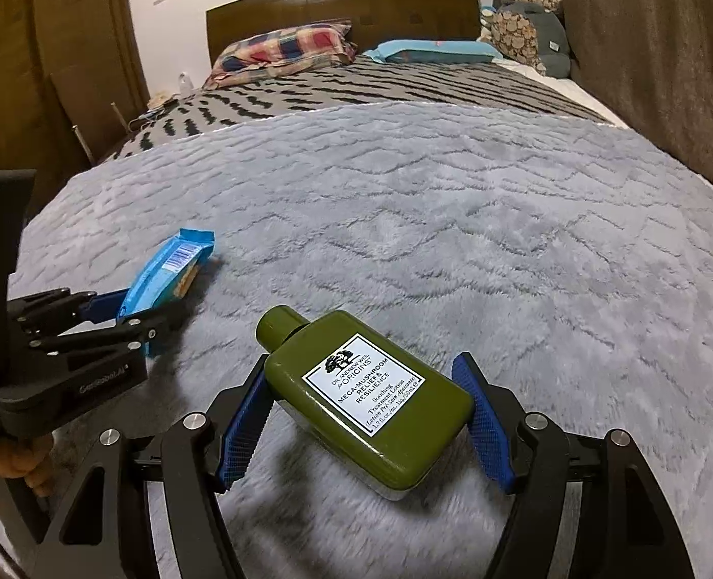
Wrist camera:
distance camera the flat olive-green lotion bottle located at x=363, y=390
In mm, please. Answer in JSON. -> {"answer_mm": 92}
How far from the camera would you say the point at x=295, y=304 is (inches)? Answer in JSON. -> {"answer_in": 7.2}
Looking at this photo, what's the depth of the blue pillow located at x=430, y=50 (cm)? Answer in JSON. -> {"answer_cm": 98.0}
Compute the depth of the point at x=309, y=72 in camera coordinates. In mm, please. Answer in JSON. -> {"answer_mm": 1032}
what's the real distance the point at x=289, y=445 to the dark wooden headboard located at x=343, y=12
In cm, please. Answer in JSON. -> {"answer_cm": 177.5}
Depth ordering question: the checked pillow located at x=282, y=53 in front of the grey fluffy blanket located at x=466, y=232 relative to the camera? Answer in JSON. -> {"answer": false}
